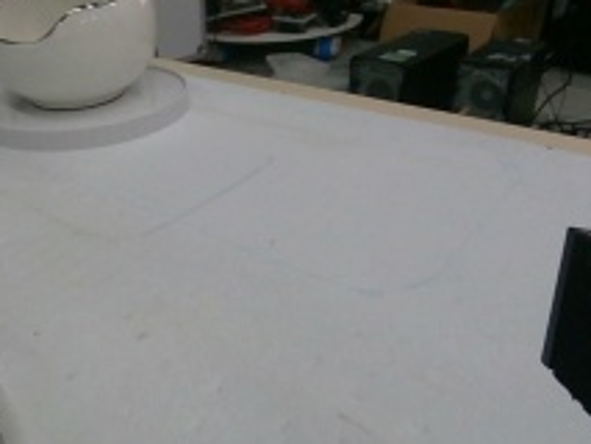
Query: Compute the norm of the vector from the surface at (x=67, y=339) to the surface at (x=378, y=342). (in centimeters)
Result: 12.2cm
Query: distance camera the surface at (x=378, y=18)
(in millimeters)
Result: 2973mm
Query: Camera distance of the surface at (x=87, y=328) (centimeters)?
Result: 23.7cm
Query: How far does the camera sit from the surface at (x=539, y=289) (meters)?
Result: 0.269m
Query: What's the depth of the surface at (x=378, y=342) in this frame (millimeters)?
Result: 237mm
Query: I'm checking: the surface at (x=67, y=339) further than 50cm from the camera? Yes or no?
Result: no
